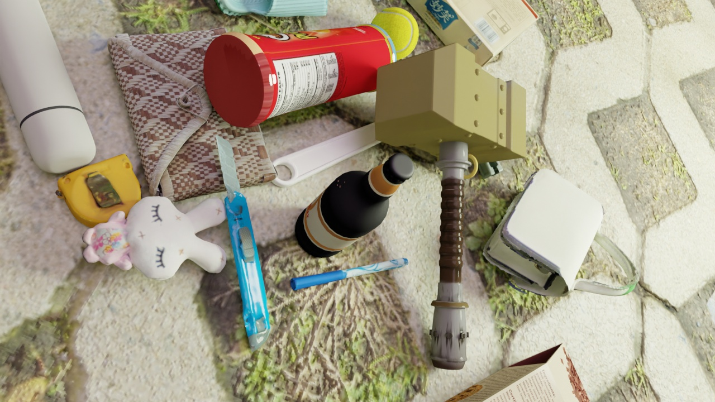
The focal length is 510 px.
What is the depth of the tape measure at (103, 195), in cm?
46.1
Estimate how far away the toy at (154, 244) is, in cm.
45.5
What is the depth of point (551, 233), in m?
0.609
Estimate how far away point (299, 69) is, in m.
0.503
